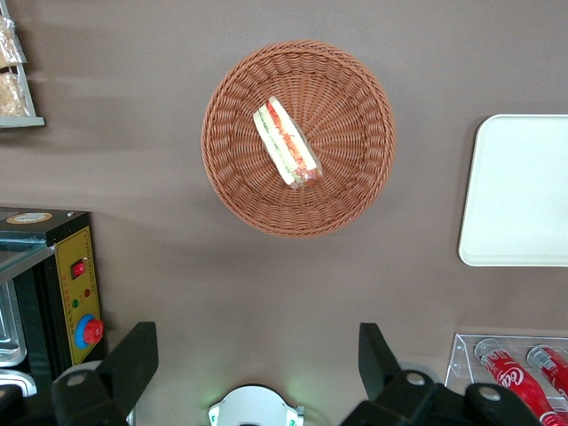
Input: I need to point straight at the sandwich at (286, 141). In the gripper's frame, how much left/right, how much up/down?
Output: Right by 1.4 cm / up by 10.4 cm
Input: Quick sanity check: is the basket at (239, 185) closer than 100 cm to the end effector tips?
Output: Yes
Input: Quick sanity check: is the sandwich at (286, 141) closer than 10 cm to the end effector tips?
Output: No
